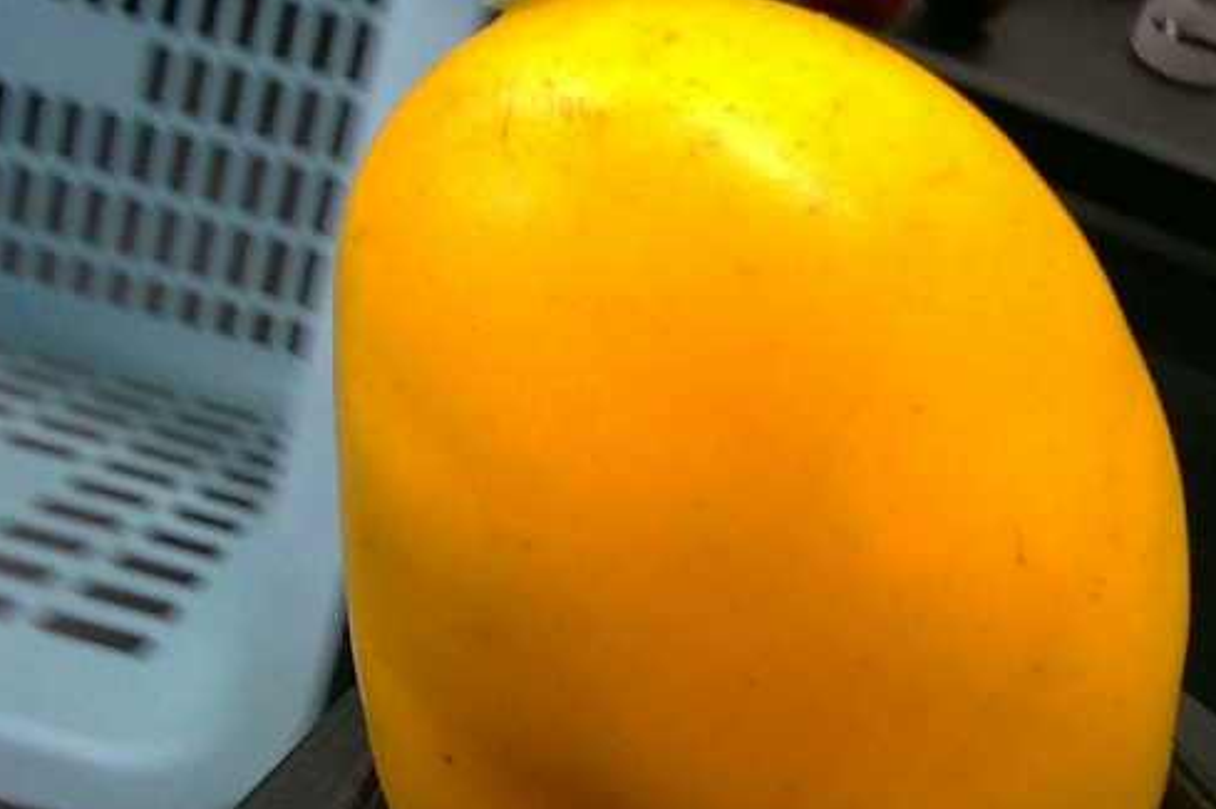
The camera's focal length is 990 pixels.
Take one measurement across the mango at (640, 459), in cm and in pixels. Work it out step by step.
True size ~ 5.7 cm
Edges: (341, 459), (1175, 459)
Size in the image = 1175 - 341 = 834 px
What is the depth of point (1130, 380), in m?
0.066
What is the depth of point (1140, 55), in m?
0.826
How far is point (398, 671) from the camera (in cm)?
6.6
